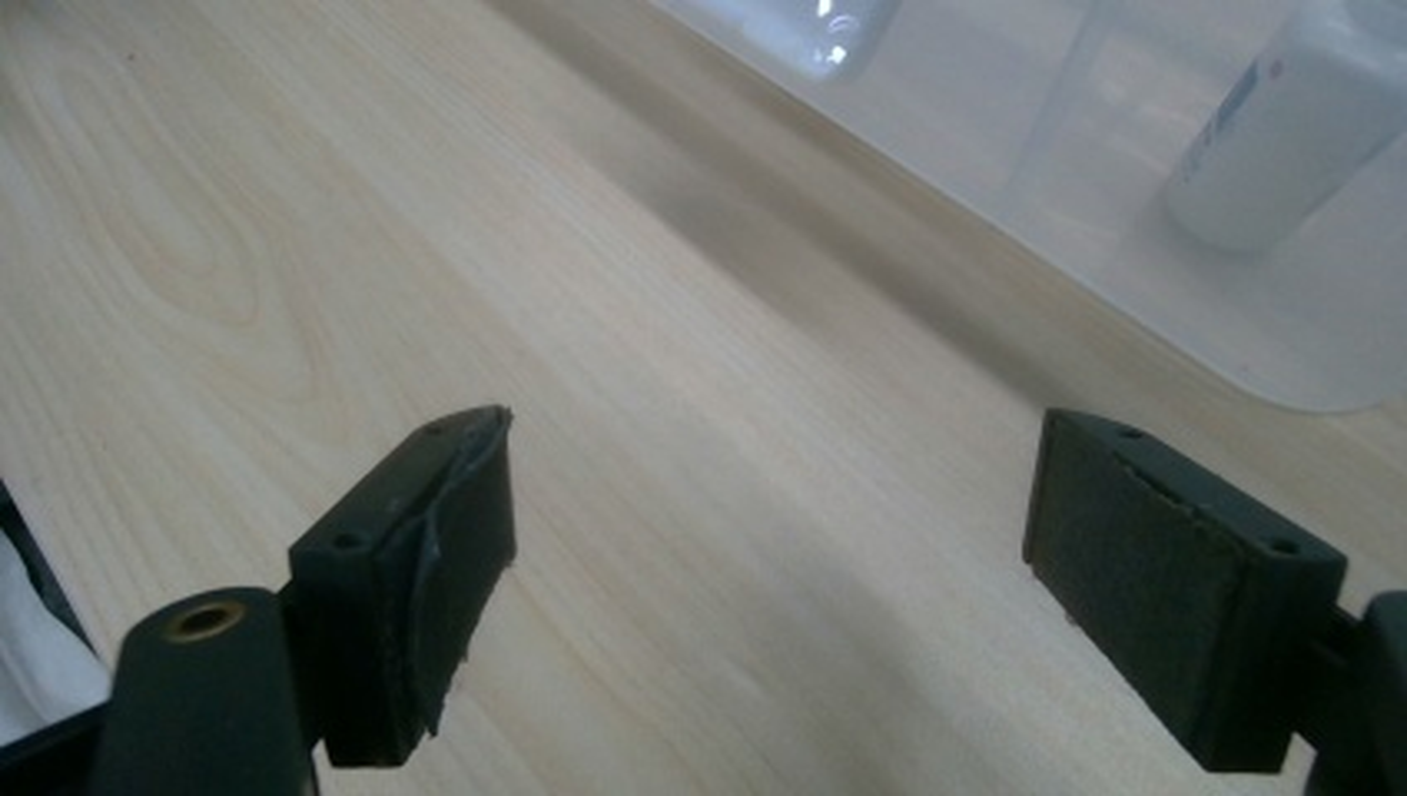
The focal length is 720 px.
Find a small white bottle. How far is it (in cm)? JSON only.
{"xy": [1312, 114], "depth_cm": 14.0}
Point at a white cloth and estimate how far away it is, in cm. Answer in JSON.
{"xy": [54, 684], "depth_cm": 14.4}
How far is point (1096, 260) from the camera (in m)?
0.177
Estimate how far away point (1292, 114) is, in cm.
14.3
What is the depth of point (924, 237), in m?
0.182
